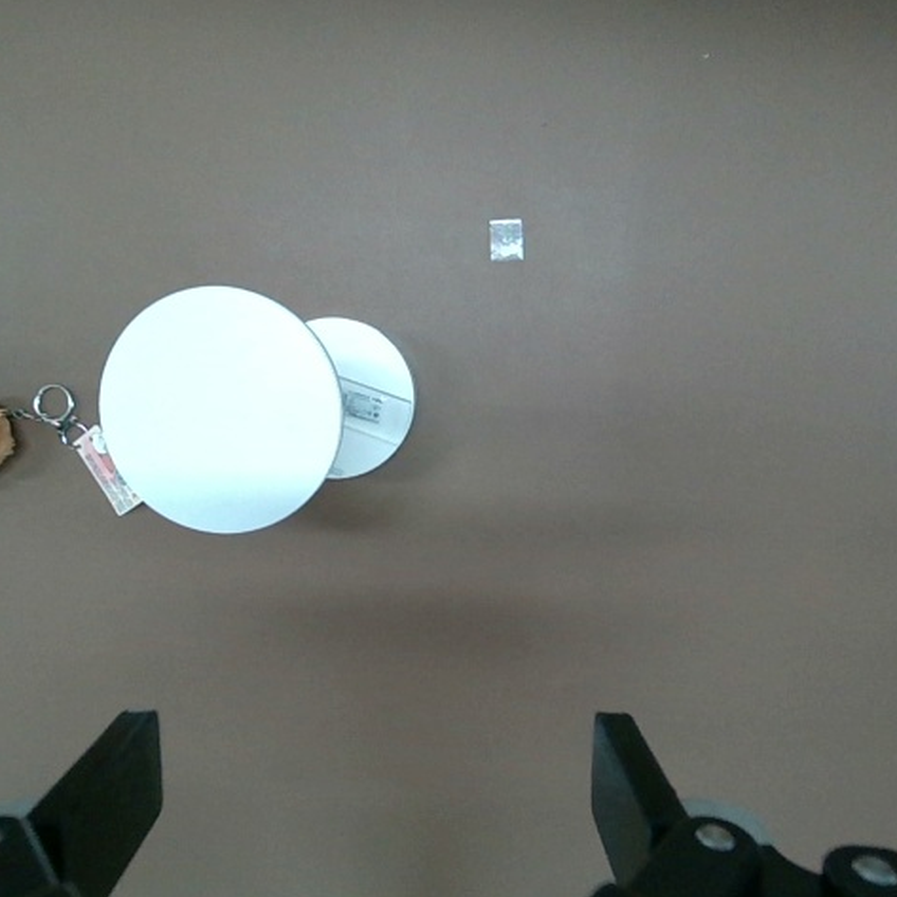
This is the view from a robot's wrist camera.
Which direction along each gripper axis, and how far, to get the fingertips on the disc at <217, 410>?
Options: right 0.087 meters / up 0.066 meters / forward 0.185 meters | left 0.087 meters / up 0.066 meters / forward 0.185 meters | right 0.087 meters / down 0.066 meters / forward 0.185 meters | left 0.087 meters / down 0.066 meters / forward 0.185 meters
left 0.087 meters / up 0.066 meters / forward 0.185 meters
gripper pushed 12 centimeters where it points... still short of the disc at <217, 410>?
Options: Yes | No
Yes
